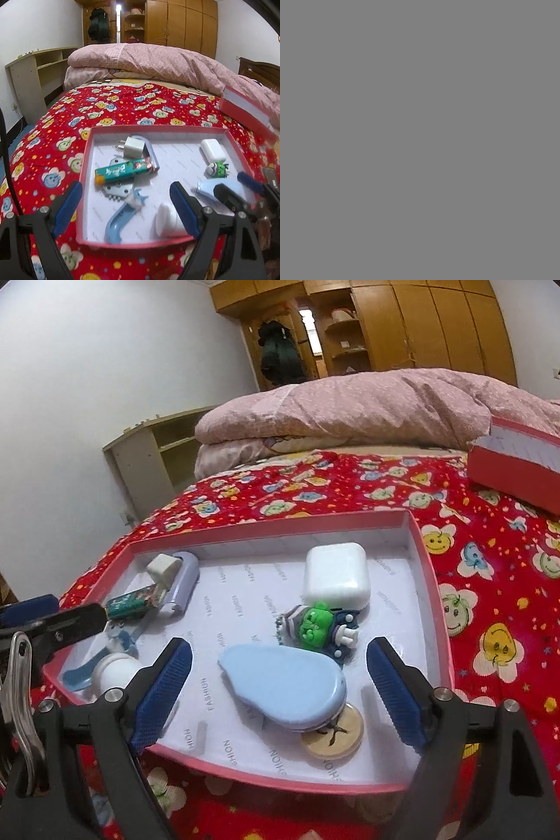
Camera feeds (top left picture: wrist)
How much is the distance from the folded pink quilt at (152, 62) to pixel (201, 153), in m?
~0.586 m
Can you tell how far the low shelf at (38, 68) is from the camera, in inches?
Around 30.8 in.
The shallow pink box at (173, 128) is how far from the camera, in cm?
That's 23.2 cm.
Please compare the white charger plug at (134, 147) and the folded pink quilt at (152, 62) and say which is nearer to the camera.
The white charger plug is nearer the lens.
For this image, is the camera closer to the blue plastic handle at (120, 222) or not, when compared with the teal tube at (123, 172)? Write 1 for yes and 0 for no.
1
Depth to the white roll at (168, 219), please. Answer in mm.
114 mm.
